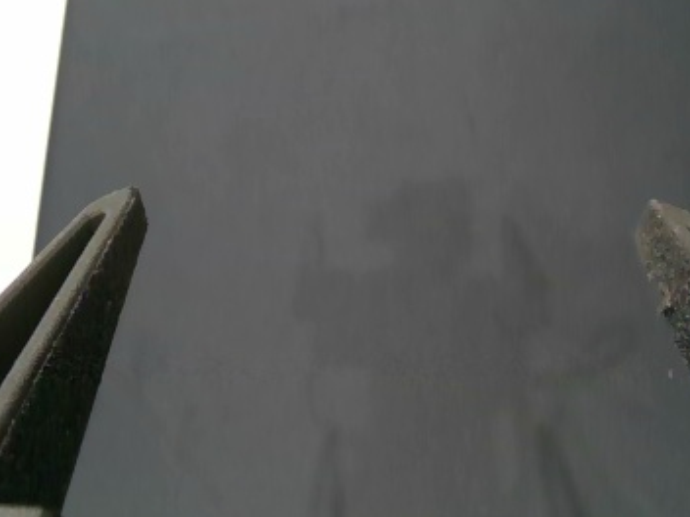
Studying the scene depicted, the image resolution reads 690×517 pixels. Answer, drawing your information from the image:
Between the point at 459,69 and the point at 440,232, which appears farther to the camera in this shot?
the point at 459,69

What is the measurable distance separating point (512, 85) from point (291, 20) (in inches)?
6.20

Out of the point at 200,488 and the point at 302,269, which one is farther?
the point at 302,269

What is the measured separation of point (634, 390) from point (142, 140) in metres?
0.326

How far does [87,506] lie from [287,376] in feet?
0.412

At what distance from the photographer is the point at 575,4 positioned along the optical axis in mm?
395

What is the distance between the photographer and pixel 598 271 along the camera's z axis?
1.100ft

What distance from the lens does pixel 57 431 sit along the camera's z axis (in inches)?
3.34

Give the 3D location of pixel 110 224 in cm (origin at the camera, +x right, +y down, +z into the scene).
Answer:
(-4.0, -0.6, 10.8)

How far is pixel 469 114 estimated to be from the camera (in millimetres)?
381

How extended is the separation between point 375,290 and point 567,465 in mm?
129

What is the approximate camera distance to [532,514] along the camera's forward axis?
30.2 cm

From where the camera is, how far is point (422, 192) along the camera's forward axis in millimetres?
368

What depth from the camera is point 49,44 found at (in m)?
0.462

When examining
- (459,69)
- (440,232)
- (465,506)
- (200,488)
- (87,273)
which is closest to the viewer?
(87,273)

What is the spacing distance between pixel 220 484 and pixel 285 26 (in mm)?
293

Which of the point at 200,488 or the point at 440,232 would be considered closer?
the point at 200,488

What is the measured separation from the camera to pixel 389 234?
36.3 centimetres

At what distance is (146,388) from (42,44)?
280mm

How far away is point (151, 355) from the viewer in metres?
0.362

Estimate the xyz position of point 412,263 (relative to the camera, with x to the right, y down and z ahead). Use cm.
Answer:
(3.8, 0.2, 35.5)

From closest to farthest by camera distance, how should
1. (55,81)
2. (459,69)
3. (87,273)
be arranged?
(87,273) < (459,69) < (55,81)

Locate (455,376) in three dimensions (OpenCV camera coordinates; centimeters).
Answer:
(5.7, 6.1, 32.9)
